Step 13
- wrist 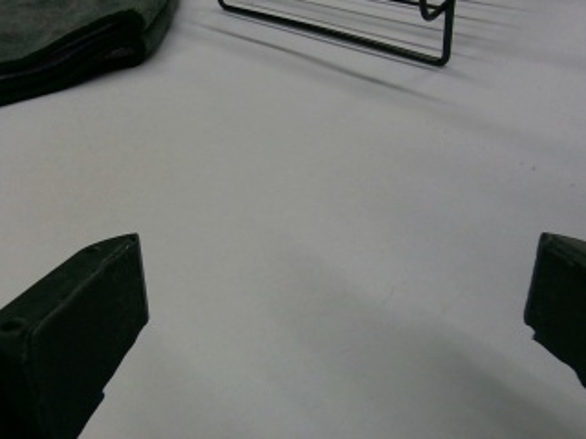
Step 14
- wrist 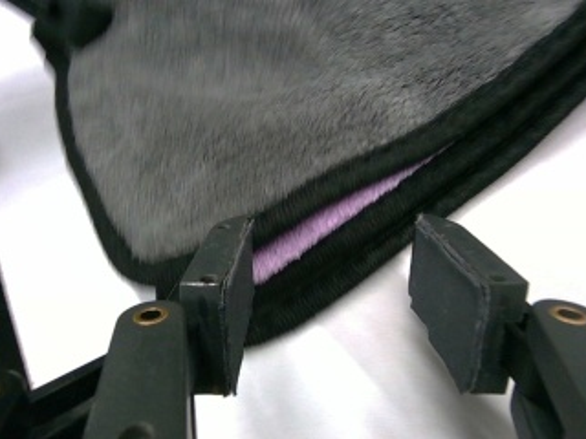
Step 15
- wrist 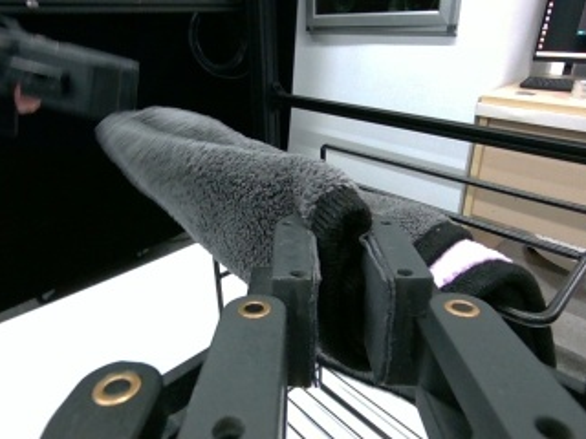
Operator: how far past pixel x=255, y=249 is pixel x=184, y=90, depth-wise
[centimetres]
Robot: ~133 centimetres.
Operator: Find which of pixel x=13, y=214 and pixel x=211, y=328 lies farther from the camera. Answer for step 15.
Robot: Pixel x=13, y=214.
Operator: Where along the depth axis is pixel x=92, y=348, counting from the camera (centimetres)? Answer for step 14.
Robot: ~14 centimetres.
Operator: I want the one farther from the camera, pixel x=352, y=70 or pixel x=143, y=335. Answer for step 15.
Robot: Pixel x=352, y=70.
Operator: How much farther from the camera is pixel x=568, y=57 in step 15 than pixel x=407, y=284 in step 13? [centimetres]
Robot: 126 centimetres.
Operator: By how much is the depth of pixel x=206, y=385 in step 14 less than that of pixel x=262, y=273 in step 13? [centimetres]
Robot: 9 centimetres.
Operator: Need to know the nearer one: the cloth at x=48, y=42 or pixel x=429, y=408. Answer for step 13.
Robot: Pixel x=429, y=408.
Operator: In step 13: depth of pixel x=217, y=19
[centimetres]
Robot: ~31 centimetres.
